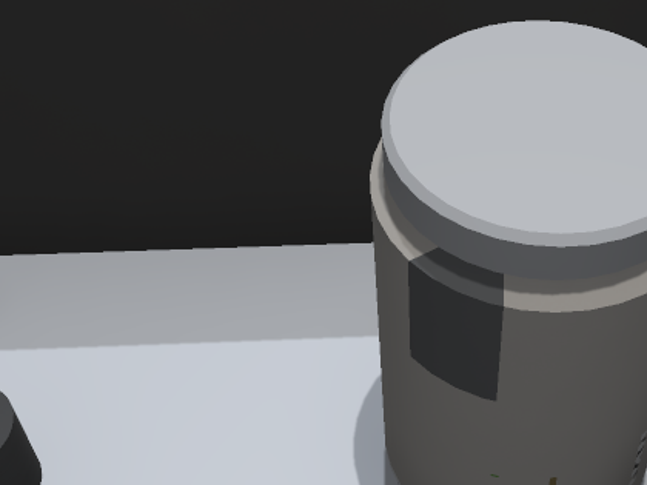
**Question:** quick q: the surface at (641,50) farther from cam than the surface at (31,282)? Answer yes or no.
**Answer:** No

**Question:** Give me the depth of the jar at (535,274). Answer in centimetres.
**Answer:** 23.4 cm

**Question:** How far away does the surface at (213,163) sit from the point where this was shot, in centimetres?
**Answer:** 38.9 cm

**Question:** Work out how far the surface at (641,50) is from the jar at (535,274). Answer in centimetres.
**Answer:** 7.2 cm

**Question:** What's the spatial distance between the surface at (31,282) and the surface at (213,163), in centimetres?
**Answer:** 8.6 cm

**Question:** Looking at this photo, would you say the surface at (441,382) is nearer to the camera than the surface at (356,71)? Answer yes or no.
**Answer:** Yes

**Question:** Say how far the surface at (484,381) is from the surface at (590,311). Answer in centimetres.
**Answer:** 3.7 cm

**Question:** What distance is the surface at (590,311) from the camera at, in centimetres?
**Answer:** 23.7 cm

